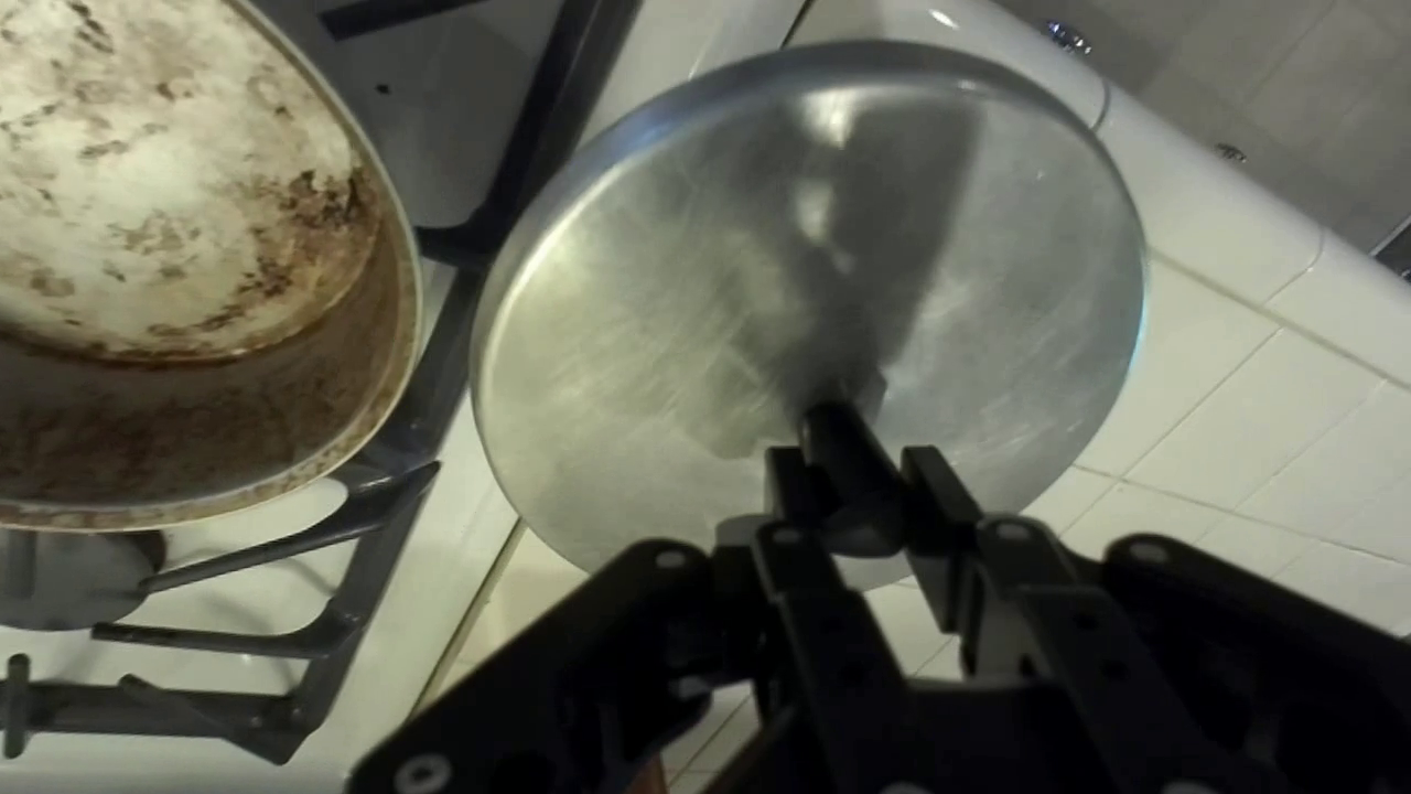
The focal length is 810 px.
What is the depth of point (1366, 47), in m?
1.398
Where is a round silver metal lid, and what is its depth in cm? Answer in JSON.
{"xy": [840, 229], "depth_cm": 15.2}
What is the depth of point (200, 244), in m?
0.231
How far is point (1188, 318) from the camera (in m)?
0.383
